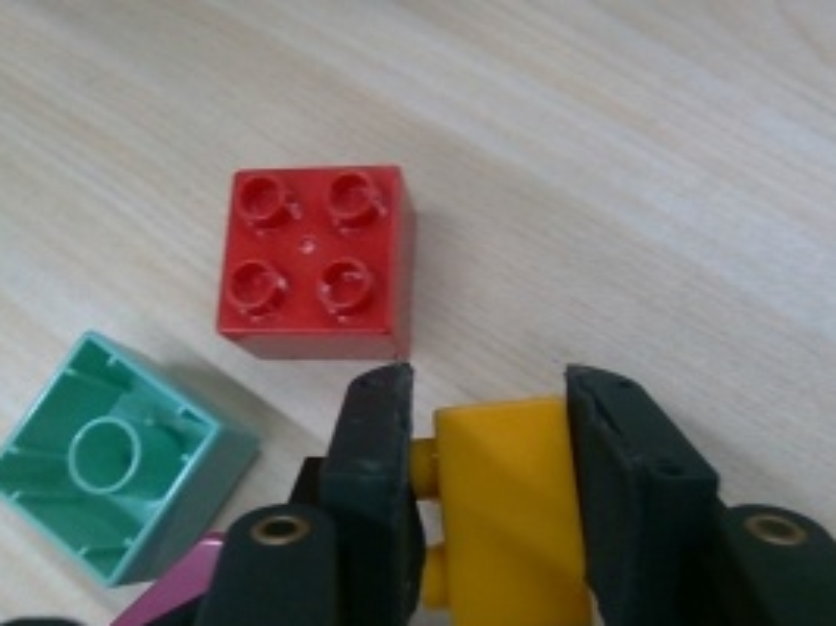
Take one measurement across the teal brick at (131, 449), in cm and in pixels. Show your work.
Actual size ≈ 3.3 cm
Opposite edges: (63, 546), (177, 385)
Size in the image = √((177 - 63)² + (546 - 385)²) = 197 px
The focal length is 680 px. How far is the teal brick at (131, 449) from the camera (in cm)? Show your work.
Distance = focal length × actual size / size in the image = 680 × 3.3 / 197 = 11.4 cm
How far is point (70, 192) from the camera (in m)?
0.153
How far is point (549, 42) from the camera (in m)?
0.144
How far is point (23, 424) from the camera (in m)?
0.117
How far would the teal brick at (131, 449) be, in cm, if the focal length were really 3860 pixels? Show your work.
Distance = focal length × actual size / size in the image = 3860 × 3.3 / 197 = 64.7 cm
